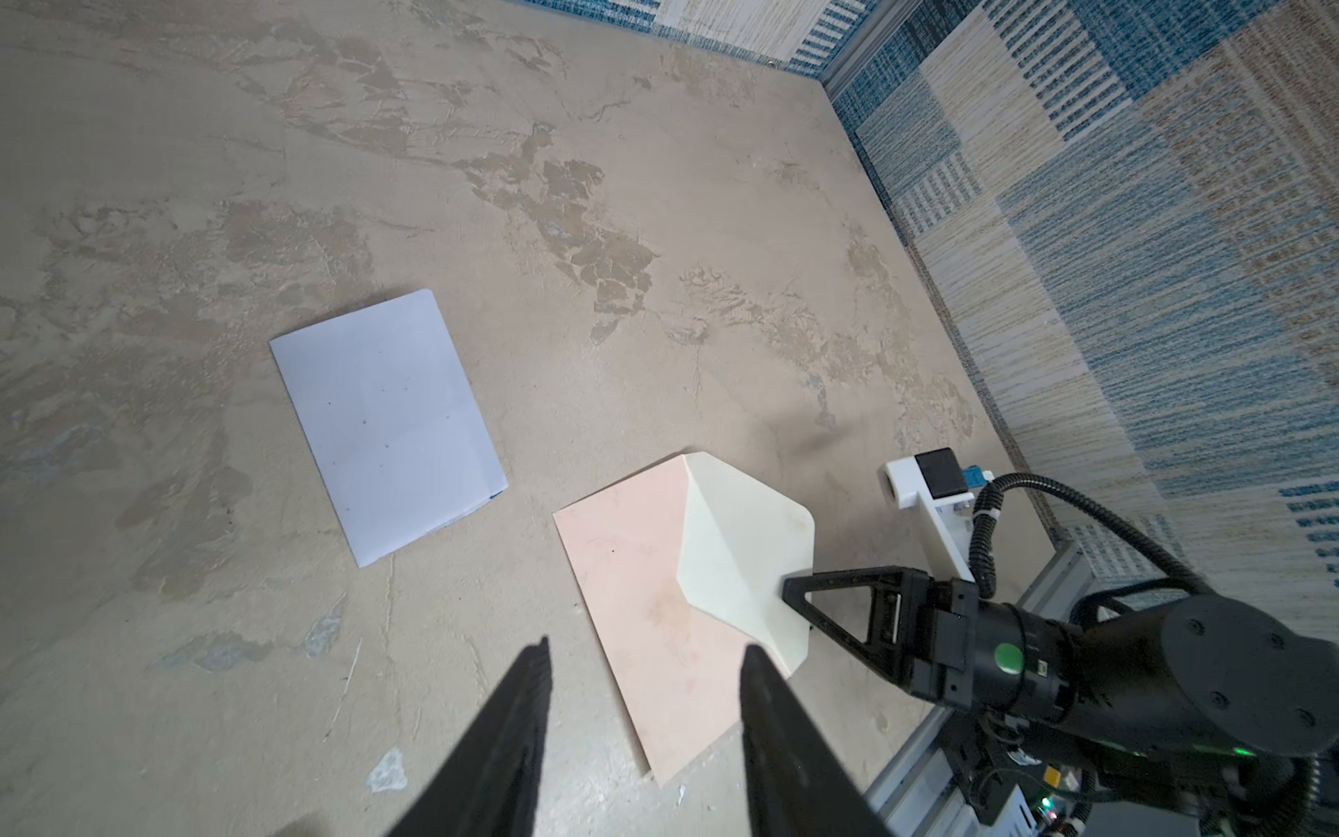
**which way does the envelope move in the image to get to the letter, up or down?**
up

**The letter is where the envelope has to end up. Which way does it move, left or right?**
left

